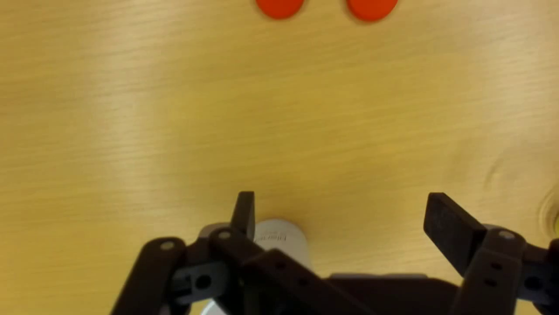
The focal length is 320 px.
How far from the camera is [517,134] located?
260 millimetres

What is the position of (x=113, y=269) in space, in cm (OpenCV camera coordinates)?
(-16.8, 11.0, 32.1)

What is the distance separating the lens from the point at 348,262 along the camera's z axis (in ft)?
0.997

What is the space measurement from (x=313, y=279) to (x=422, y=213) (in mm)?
231

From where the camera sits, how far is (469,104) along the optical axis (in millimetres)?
255

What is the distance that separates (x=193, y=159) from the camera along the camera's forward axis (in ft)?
0.927

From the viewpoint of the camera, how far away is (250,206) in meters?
0.139

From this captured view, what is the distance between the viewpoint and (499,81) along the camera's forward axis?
0.249m

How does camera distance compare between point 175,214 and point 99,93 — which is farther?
point 175,214

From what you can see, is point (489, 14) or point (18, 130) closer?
point (489, 14)

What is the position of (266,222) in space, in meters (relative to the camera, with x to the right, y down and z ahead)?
(-0.013, 0.057, 0.289)

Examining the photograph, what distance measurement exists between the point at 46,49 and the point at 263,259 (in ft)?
0.914

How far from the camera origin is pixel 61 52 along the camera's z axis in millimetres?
263

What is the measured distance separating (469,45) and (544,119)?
3.43 inches

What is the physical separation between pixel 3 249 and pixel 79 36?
0.230 metres

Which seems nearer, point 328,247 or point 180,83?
point 180,83

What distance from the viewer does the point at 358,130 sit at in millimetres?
267

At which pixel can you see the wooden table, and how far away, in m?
(131,131), 0.278 m
